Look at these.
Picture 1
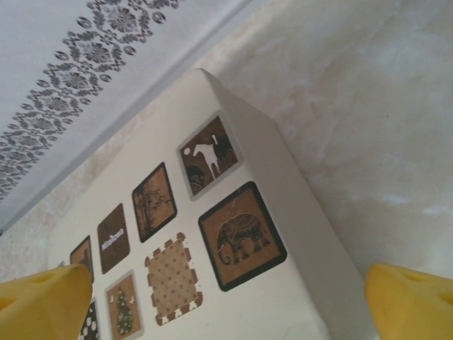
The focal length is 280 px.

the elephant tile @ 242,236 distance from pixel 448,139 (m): 0.129
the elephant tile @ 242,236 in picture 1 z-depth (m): 0.128
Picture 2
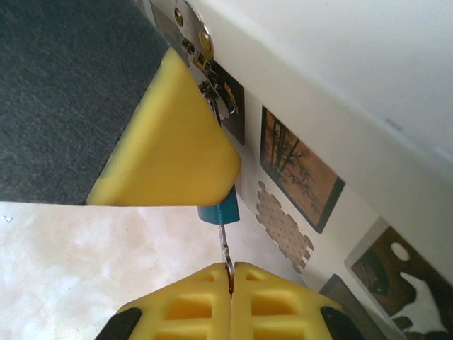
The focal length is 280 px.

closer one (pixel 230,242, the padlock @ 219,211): padlock @ 219,211
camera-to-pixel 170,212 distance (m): 0.161
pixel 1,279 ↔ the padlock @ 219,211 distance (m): 0.156
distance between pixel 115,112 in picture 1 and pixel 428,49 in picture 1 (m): 0.402
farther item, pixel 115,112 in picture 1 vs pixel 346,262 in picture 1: pixel 115,112 in picture 1
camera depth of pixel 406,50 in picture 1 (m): 0.178
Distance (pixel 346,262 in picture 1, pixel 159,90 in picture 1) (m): 0.315
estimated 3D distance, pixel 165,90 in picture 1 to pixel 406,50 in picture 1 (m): 0.261
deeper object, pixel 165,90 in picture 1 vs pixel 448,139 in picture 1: pixel 165,90 in picture 1
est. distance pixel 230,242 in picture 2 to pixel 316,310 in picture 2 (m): 0.084
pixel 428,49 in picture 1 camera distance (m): 0.170
